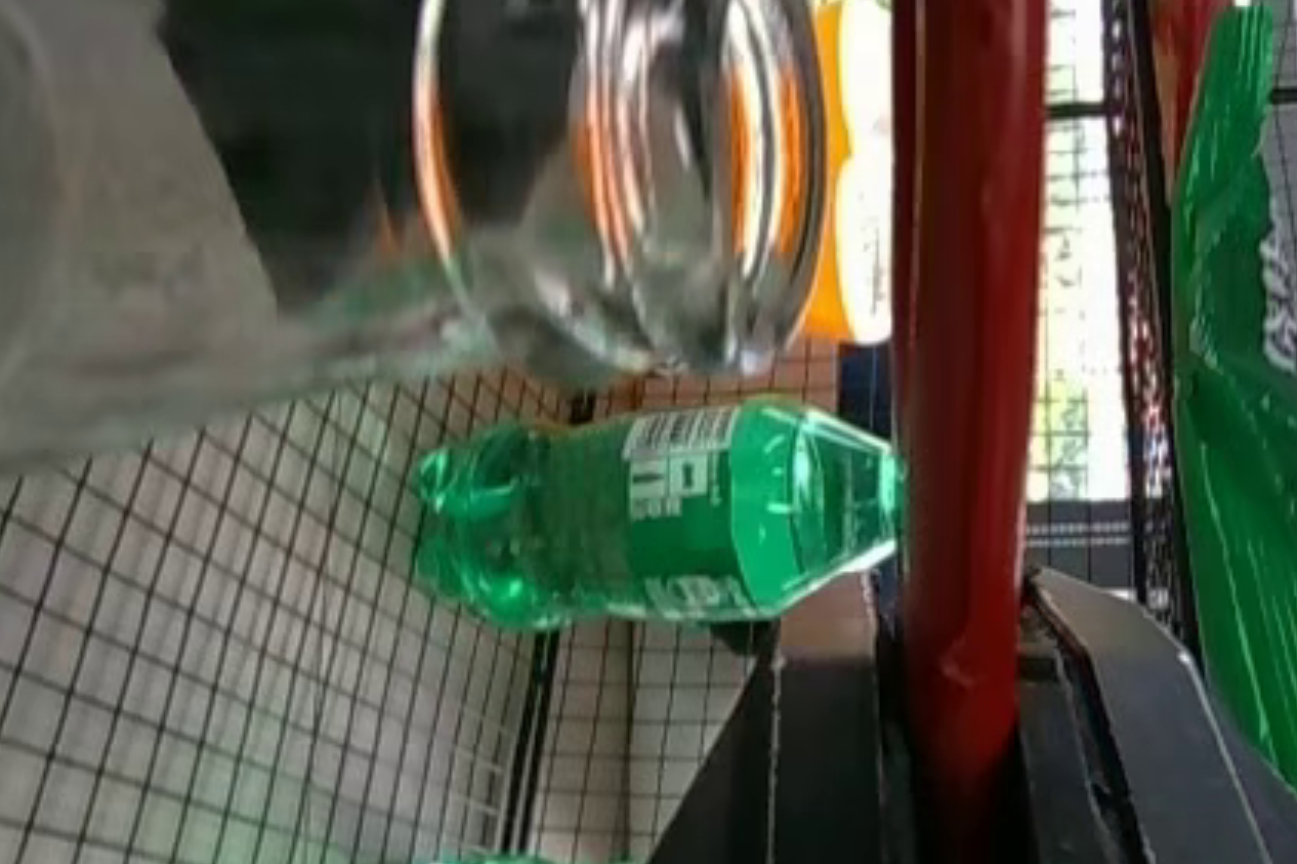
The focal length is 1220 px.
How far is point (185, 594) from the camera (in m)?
0.258
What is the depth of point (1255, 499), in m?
0.179
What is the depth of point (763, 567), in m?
0.310
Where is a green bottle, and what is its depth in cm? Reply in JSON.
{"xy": [717, 511], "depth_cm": 30.5}
